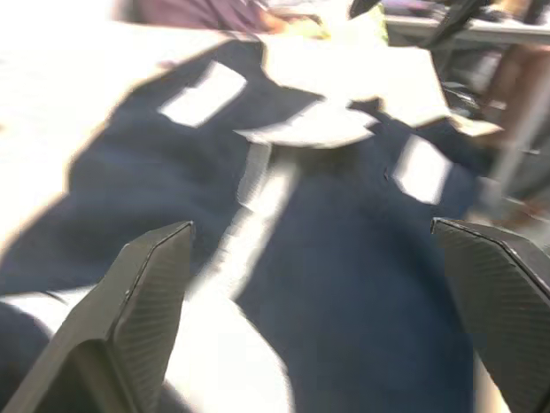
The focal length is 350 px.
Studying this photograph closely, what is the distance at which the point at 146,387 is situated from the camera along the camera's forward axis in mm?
67

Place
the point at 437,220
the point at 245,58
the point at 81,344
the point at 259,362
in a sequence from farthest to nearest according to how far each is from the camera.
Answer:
the point at 245,58, the point at 259,362, the point at 437,220, the point at 81,344

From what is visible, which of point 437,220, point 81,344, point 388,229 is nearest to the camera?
point 81,344

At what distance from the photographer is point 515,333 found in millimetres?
68

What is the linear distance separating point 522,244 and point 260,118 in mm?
278

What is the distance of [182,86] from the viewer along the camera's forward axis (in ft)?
1.20

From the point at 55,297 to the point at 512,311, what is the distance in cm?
20.1

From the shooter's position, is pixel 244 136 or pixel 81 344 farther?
pixel 244 136

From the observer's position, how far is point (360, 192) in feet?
0.84

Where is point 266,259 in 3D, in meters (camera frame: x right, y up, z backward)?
(-0.005, -0.032, -0.215)

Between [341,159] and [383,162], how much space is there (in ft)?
0.11

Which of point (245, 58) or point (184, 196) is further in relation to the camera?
point (245, 58)

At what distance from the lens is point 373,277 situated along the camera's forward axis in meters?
0.21

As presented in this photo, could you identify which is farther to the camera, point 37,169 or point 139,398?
point 37,169

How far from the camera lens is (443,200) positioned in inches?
10.19

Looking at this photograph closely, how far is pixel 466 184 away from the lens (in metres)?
0.28

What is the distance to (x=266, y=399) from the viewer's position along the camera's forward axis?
15.3 cm

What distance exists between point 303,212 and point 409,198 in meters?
0.08

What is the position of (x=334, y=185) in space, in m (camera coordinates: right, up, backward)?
(0.044, 0.016, -0.262)

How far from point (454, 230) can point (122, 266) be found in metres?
0.08

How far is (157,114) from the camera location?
310mm

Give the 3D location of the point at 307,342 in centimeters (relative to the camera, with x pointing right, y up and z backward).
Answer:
(1.7, -6.9, -17.7)

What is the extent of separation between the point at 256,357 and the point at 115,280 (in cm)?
11.8
